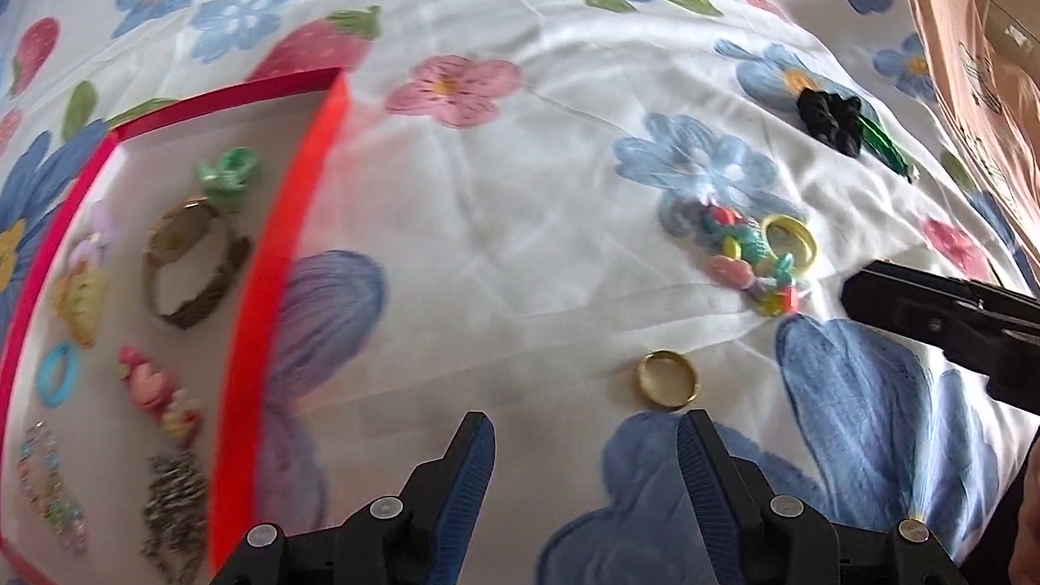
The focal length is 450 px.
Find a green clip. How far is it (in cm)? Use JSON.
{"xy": [225, 182], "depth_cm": 15.5}
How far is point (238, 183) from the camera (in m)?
0.16
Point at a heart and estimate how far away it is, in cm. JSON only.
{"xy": [733, 273], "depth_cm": 19.5}
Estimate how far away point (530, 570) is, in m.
0.11
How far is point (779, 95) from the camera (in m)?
0.31
